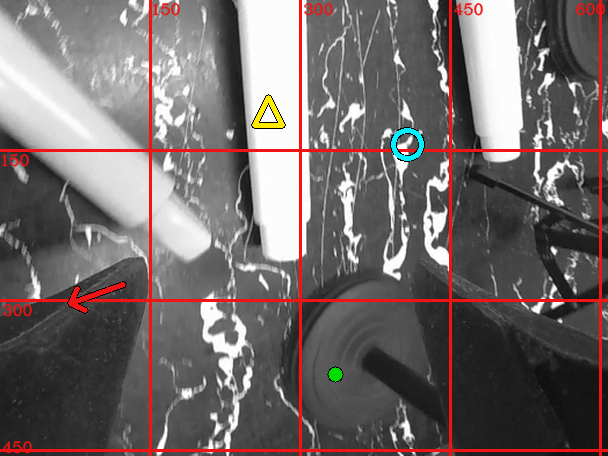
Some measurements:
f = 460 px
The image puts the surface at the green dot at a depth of 12 inches.
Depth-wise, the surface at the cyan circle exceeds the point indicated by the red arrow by 8 inches.
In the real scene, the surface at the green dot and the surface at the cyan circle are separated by 6 inches, point to point.
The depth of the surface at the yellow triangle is 9 inches.
